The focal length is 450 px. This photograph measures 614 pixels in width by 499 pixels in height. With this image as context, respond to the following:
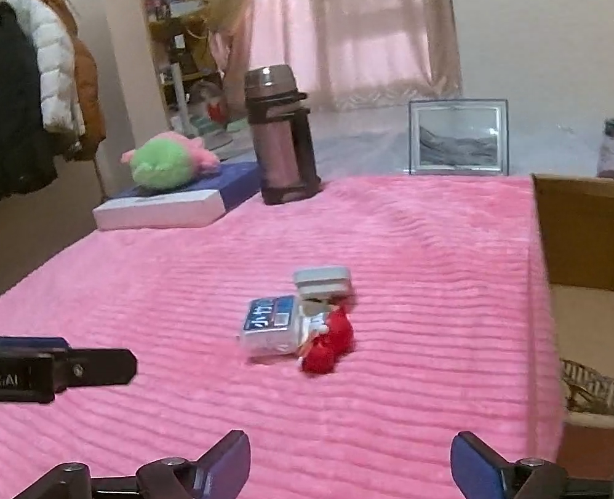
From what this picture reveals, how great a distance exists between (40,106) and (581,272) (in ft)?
4.728

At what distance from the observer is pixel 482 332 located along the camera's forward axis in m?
0.425

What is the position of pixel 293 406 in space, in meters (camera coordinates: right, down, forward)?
(-0.013, 0.136, 0.388)

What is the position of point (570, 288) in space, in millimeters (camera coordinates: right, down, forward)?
(287, 34, 447)

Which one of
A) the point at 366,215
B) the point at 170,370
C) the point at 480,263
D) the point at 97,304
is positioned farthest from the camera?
the point at 366,215

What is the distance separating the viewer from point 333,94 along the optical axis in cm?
234.1

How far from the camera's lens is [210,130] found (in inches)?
94.27

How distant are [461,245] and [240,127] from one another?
2044mm

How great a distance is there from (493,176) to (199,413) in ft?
2.492

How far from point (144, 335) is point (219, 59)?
2300mm

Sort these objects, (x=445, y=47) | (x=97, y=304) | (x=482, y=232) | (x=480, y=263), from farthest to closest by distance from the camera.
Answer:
(x=445, y=47), (x=97, y=304), (x=482, y=232), (x=480, y=263)

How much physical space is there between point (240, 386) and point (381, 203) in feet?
1.456

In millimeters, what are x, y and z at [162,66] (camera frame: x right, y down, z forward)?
(-735, -943, 2134)

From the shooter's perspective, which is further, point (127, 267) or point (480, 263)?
point (127, 267)

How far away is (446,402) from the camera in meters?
0.351

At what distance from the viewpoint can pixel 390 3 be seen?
6.658 feet

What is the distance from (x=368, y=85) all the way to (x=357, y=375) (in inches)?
82.83

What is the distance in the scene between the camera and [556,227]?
430 millimetres

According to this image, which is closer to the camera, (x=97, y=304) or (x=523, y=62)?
(x=97, y=304)

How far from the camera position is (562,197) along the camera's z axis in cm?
41.3

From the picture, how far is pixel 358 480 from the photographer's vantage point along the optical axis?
0.973ft

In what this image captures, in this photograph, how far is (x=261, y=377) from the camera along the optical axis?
0.438 m

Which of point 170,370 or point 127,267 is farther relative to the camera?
point 127,267
